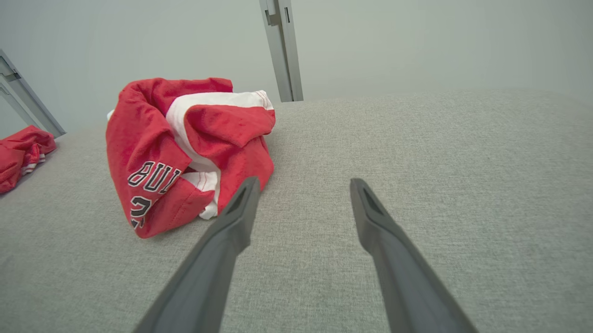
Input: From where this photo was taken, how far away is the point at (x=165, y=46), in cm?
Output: 67.9 cm
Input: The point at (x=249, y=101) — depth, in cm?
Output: 25.1 cm
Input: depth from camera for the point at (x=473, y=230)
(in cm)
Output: 17.1 cm
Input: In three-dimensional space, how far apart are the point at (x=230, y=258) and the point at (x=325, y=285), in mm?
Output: 106 mm
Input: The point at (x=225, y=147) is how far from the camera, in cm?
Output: 20.6 cm
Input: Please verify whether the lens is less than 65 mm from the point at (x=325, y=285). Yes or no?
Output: No
